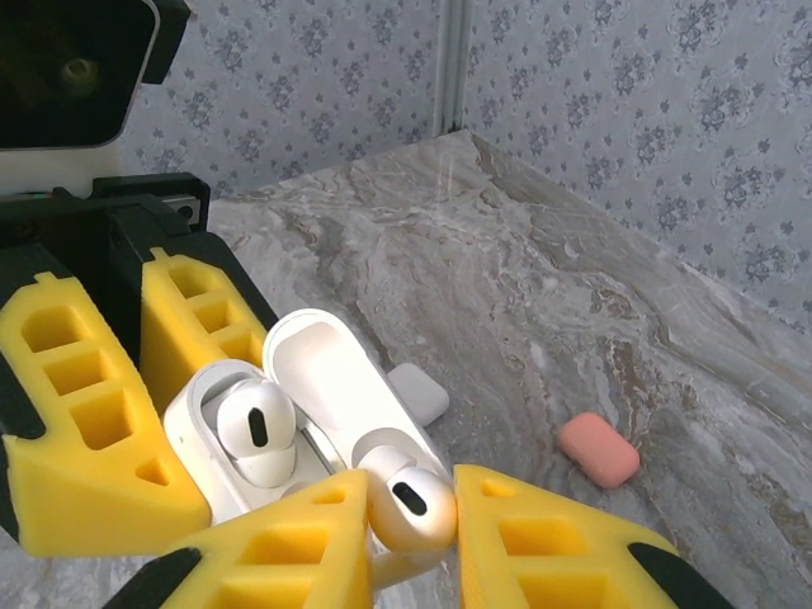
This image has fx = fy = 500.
Would the pink case @ x=590, y=440 fit inside a box that only just holds the white earbud @ x=251, y=415?
no

If someone wrote a plus sign in front of their answer for the length of the pink case @ x=590, y=440 minus the length of the white earbud @ x=251, y=415, did they err?
no

